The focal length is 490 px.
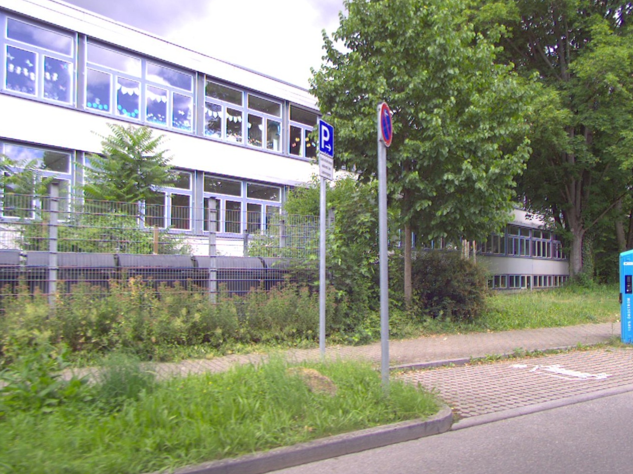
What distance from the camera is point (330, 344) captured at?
8164mm

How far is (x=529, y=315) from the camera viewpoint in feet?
39.2

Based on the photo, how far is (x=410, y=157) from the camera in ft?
31.0

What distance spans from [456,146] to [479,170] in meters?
0.68

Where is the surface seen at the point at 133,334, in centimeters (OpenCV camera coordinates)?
(-257, 131, 676)

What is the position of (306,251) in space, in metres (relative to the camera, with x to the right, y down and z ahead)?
(-0.23, 0.30, 10.81)

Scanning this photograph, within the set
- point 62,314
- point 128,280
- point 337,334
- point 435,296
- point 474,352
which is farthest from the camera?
point 435,296

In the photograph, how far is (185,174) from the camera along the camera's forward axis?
69.0 ft

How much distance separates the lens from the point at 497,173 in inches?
338

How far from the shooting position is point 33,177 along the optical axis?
1107 centimetres

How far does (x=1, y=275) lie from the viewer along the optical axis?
7.01 metres

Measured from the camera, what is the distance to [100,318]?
692 centimetres

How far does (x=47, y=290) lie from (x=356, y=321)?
16.7ft

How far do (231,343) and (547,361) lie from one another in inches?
191

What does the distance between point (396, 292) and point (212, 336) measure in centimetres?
448

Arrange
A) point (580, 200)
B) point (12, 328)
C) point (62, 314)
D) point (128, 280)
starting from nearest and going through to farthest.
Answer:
point (12, 328), point (62, 314), point (128, 280), point (580, 200)

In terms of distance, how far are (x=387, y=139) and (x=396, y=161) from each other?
5.56 m

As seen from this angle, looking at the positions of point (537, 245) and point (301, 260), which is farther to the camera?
point (537, 245)

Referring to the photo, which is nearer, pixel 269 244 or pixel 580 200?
pixel 269 244

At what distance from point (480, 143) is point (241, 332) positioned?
17.1 feet

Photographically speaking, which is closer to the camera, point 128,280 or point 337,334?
point 128,280

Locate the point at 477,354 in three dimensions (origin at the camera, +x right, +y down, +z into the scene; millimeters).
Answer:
(2506, 1759, 7594)

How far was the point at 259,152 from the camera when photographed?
22.3 meters
